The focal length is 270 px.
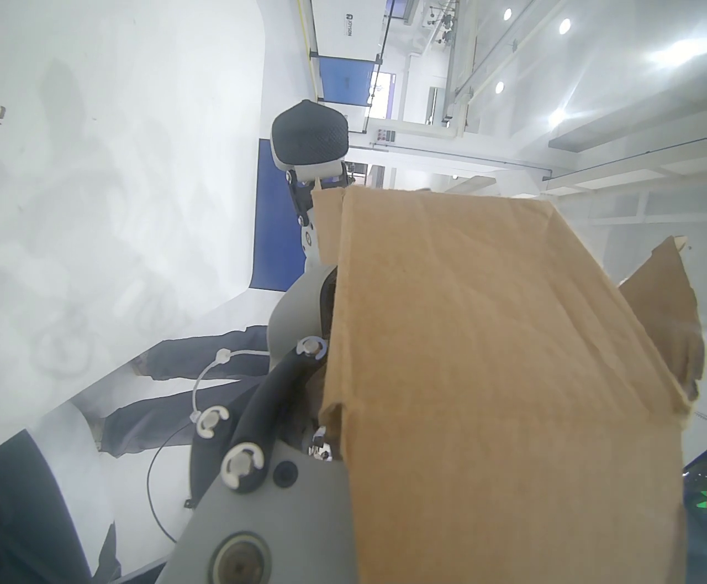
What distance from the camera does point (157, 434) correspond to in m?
0.891

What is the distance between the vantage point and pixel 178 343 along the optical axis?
3.679ft

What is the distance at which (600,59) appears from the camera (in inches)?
123.14

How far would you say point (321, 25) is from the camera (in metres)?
3.209

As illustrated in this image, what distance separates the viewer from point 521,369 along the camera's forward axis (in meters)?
0.063

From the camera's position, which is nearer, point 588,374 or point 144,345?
point 588,374

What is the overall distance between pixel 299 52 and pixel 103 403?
4.130 m

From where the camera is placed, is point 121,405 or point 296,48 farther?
point 296,48

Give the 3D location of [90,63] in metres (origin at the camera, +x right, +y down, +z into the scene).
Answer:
(-0.204, -0.184, 0.188)

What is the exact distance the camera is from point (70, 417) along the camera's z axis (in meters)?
0.503

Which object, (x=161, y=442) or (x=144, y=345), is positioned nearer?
(x=144, y=345)

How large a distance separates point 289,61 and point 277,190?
10.764 feet

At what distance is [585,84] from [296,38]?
4.160 meters

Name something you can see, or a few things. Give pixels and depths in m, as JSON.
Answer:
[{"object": "carton", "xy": [497, 359], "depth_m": 0.064}]

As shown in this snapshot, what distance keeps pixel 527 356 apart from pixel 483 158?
21.986ft

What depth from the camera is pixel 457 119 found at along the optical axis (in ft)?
18.616

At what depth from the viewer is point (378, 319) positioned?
0.228ft

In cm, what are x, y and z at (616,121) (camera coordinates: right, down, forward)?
(395.6, -246.4, 343.1)
